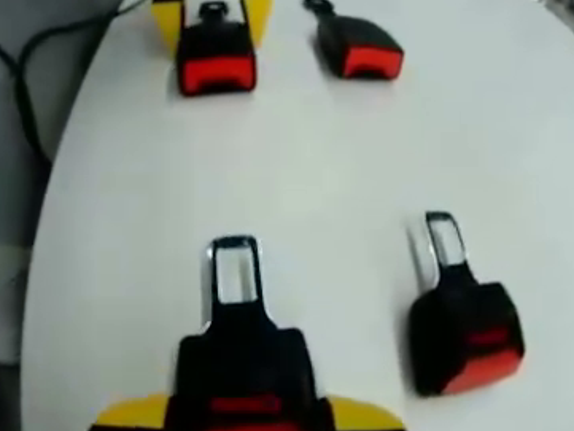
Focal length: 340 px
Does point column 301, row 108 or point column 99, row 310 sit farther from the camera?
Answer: Point column 301, row 108
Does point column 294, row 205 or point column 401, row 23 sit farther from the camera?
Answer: Point column 401, row 23
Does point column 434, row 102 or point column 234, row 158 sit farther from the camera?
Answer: Point column 434, row 102
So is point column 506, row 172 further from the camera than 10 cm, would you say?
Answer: Yes
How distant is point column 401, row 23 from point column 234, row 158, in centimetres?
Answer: 26.8 cm
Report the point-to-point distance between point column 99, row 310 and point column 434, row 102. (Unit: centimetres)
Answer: 25.9 cm
